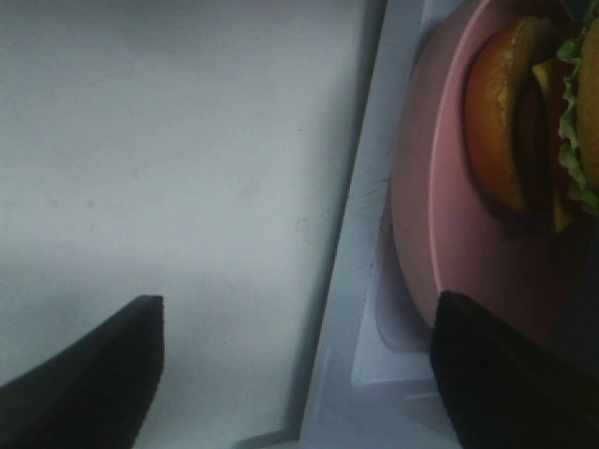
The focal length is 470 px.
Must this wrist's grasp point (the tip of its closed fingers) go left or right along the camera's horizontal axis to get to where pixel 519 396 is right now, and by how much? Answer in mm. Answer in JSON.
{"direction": "right", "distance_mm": 38}

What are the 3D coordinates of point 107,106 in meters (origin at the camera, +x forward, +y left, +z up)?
(0.196, 0.080, 0.042)

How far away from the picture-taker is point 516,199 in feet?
0.871

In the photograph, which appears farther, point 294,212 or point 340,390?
point 294,212

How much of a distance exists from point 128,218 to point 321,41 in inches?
5.66

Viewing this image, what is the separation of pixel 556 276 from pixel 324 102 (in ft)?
0.652

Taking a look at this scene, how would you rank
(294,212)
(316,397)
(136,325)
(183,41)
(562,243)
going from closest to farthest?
(136,325)
(183,41)
(316,397)
(294,212)
(562,243)

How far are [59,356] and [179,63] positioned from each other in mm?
158

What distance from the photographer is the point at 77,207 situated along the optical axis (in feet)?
0.632

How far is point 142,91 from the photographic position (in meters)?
0.205

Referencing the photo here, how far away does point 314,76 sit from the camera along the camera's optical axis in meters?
0.263

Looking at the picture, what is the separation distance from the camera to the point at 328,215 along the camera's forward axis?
0.278 metres

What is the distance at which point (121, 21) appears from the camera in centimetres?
19.7

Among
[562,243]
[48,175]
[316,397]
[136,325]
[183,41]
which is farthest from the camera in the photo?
[562,243]

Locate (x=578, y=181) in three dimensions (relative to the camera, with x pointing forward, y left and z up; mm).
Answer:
(230, -136, 13)

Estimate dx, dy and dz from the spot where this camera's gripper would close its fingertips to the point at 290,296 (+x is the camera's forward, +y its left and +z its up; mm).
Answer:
(146, 5, -20)

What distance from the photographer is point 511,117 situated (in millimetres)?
245

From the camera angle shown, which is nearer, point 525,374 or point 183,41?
point 525,374

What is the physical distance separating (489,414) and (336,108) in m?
0.208

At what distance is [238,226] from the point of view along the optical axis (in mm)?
241

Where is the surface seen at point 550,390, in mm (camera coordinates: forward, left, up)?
(75, -40, -29)

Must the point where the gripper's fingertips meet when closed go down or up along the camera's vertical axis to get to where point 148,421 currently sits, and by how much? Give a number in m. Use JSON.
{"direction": "down", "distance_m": 0.070}

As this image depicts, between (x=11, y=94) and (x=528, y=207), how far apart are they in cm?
25.8

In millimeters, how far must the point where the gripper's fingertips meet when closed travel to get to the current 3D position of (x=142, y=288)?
117

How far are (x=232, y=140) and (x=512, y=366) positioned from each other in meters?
0.177

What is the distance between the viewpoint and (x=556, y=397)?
7.3cm

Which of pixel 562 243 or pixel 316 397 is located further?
pixel 562 243
